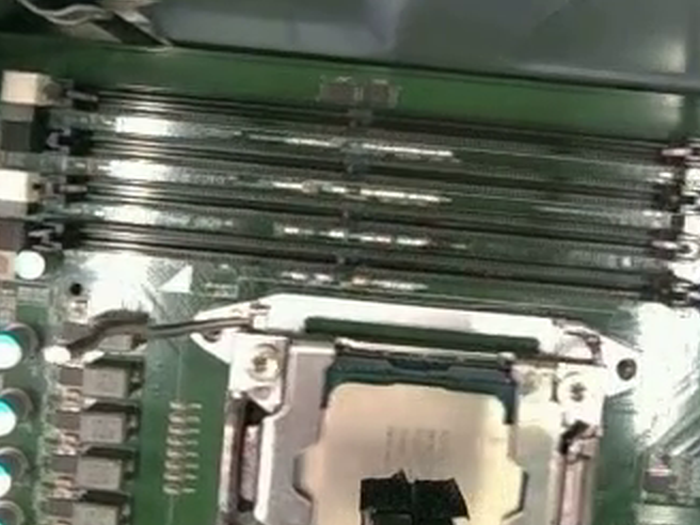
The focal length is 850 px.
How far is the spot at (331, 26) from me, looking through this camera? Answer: 167 mm.
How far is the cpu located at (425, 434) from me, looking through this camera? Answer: 190 mm.
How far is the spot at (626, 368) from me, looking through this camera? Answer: 196 mm.
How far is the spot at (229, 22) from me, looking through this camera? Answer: 173 mm.
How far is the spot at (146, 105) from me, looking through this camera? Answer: 190 mm.
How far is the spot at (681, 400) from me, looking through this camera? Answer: 197 mm.
